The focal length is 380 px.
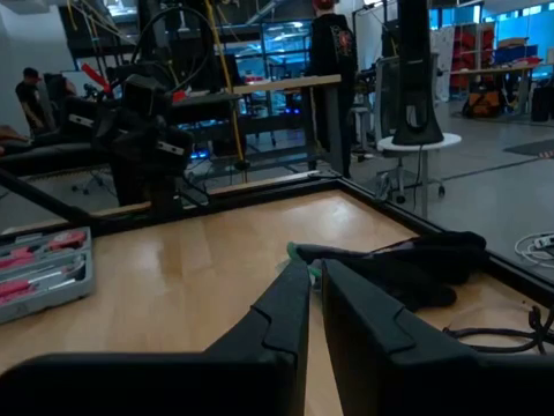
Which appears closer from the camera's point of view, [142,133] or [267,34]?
[142,133]

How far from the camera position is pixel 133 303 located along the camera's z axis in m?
0.476

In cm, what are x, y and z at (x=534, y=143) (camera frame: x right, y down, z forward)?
(300.5, -74.6, 432.5)

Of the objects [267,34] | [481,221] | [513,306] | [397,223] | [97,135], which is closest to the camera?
[513,306]

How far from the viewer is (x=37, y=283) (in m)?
0.518

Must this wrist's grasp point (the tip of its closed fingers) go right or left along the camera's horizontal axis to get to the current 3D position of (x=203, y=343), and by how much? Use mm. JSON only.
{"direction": "left", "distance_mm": 87}

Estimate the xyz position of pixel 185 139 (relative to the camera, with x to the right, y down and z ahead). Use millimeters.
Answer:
(-138, -103, 564)

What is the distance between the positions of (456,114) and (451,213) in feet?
14.617

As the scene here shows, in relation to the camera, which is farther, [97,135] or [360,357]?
[97,135]

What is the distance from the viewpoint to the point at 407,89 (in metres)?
1.900

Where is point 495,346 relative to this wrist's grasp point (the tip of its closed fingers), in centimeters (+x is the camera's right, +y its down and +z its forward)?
(18.3, 10.3, 21.9)

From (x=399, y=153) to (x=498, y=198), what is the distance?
1.424 m

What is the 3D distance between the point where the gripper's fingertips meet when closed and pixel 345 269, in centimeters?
1.4

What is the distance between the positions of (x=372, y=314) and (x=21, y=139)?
133.8 centimetres

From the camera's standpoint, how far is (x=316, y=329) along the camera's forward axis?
0.385 metres

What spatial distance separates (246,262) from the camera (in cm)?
54.5

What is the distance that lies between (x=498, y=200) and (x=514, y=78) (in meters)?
4.109

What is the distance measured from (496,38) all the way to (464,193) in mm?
3799

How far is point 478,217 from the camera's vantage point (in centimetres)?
262.9

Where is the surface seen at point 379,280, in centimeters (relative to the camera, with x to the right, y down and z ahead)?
(10.9, 7.7, 40.1)

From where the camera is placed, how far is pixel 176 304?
461mm

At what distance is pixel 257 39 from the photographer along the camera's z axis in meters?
4.571

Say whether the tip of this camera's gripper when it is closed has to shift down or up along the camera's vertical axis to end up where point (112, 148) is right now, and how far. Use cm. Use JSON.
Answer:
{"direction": "up", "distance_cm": 9.7}

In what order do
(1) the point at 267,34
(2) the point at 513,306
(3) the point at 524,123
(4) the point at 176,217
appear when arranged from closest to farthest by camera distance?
(2) the point at 513,306
(4) the point at 176,217
(1) the point at 267,34
(3) the point at 524,123

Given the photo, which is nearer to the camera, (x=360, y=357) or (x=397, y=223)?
(x=360, y=357)

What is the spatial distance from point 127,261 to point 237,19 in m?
4.652

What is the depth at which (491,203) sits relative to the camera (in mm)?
2850
